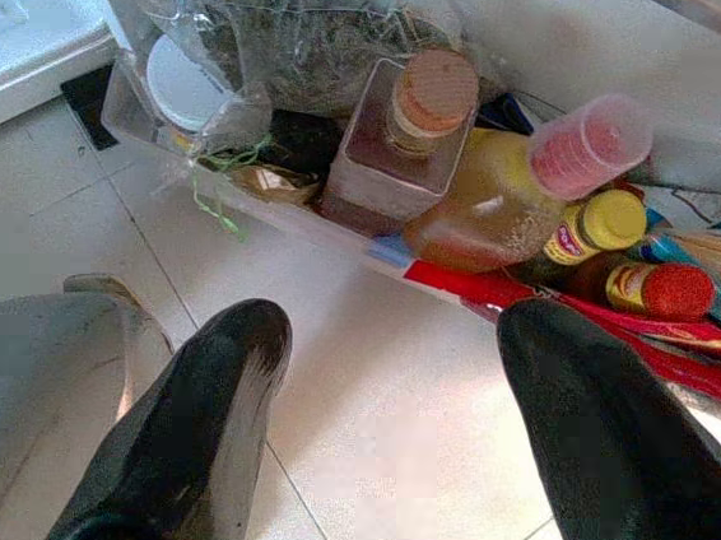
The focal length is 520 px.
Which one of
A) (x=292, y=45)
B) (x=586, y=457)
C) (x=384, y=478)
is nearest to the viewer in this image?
(x=586, y=457)

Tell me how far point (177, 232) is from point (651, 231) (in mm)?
444

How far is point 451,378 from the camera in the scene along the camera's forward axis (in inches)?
22.34

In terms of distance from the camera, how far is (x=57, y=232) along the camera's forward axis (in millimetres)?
542

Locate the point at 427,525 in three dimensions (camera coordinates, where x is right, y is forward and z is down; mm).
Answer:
(71, 550, 272)

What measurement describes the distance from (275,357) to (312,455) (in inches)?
18.91

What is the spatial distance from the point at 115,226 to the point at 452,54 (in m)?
0.453

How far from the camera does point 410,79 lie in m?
0.210

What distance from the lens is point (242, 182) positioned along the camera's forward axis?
33.6 cm

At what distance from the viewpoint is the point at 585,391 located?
0.232ft

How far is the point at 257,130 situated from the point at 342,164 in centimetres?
9.1

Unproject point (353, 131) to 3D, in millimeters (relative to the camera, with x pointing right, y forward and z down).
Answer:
(-4, 256, -69)

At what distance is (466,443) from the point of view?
0.564m

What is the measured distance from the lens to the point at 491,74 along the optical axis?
311 millimetres

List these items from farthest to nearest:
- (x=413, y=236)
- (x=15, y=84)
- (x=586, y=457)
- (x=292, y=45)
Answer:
1. (x=15, y=84)
2. (x=413, y=236)
3. (x=292, y=45)
4. (x=586, y=457)

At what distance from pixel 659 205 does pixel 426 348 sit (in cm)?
29.4

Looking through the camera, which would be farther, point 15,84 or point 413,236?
point 15,84

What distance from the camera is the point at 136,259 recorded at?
1.803 ft

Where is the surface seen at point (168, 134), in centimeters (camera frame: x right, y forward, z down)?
(-16.9, 45.1, -11.9)

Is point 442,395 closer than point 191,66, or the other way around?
point 191,66

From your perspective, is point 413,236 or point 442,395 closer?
point 413,236

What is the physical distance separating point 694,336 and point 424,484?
35.9cm

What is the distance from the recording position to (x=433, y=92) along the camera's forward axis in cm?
21.1
